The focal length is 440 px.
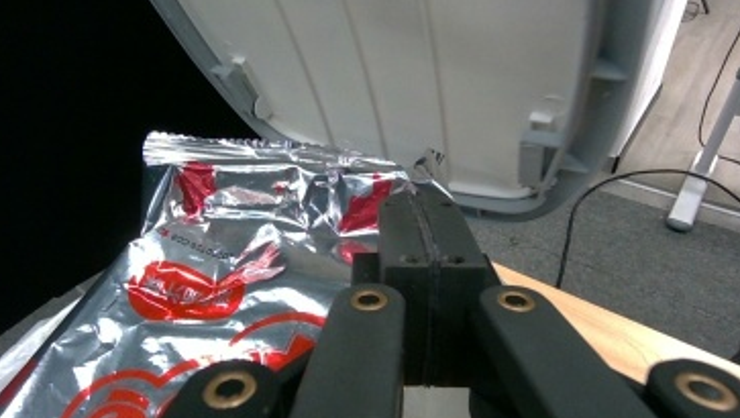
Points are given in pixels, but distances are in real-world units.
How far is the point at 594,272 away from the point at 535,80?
1.36m

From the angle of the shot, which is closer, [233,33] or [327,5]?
[327,5]

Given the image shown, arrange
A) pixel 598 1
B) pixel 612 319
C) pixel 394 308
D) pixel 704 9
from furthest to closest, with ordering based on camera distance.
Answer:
1. pixel 704 9
2. pixel 612 319
3. pixel 598 1
4. pixel 394 308

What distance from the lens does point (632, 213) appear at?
1.50 m

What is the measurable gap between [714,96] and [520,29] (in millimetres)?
2531

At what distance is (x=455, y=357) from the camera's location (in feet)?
0.27

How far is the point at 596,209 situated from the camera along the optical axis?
5.041 ft

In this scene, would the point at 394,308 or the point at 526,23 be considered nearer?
the point at 394,308

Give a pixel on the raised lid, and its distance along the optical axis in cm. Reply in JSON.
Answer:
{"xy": [404, 60], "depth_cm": 16.0}

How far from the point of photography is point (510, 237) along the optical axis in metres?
1.48

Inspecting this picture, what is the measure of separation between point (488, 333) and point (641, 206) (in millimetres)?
1719

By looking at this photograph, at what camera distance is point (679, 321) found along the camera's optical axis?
1161mm

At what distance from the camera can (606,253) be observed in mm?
1371

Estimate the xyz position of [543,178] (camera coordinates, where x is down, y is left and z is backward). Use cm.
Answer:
(-1.1, -6.2, -15.6)

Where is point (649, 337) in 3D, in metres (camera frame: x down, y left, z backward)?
(0.127, -0.277, -0.433)

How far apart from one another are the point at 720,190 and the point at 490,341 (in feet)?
6.25

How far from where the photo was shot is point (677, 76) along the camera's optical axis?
2262 millimetres

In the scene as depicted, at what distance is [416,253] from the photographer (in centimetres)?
8.4
